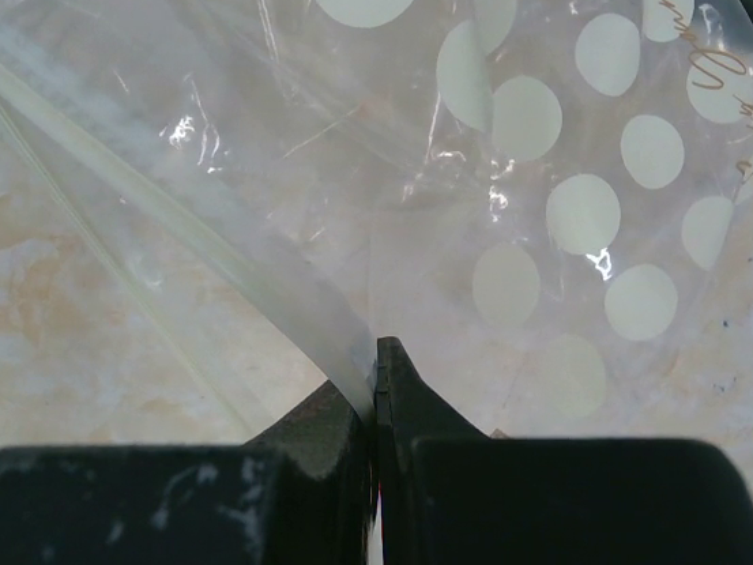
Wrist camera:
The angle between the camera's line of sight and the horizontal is 85 degrees.
